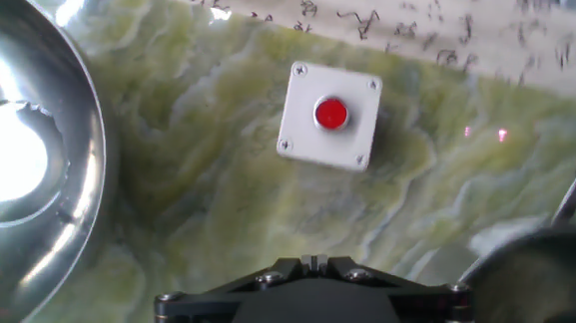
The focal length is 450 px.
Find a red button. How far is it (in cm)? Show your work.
Position in the image: (331, 112)
Endpoints: (314, 114), (347, 114)
Size in the image = 347 - 314 = 33 px
Actual size ≈ 2.5 cm
Depth = focal length * actual size / size in the image = 450 * 2.5 / 33 = 34.1 cm
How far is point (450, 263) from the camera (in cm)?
34.7
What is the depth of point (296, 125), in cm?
35.2
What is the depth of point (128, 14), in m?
0.431
